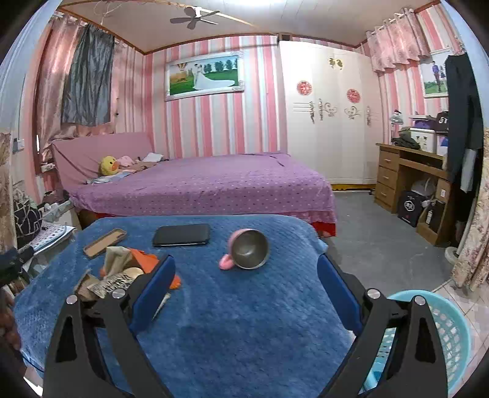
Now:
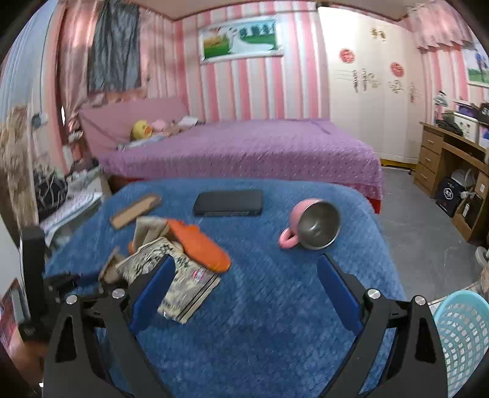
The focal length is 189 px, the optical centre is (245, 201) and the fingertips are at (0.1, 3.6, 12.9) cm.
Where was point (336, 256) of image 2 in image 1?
[266, 273]
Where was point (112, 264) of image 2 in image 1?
[88, 282]
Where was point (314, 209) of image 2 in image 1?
[247, 237]
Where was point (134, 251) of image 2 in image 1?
[105, 273]
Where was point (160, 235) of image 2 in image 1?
[125, 262]
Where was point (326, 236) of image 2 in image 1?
[258, 258]
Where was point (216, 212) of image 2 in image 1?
[171, 244]
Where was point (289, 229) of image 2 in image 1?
[228, 254]
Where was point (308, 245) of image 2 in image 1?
[242, 266]
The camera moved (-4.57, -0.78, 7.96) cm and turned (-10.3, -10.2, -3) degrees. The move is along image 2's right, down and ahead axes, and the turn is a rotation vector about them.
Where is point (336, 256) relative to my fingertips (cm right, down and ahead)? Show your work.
Match in image 1: (266, 273)
Lens distortion: too large to triangulate
Depth ≈ 25.8 cm
Right of the camera ≈ 14.0 cm
Down from the camera ≈ 8.4 cm
Offset = (right, down, depth) - fingertips = (14.0, 8.4, 25.8) - (0.1, 3.6, 12.9) = (13.9, 4.8, 12.9) cm
Between the fingers? no
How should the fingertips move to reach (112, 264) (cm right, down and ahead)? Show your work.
Match in image 1: (88, 282)
Lens distortion: too large to triangulate
Depth ≈ 21.8 cm
Right of the camera ≈ -19.8 cm
Down from the camera ≈ 9.4 cm
Offset = (right, down, depth) - fingertips = (-19.8, 9.4, 21.8) - (0.1, 3.6, 12.9) = (-19.9, 5.8, 8.9) cm
Between the fingers? no
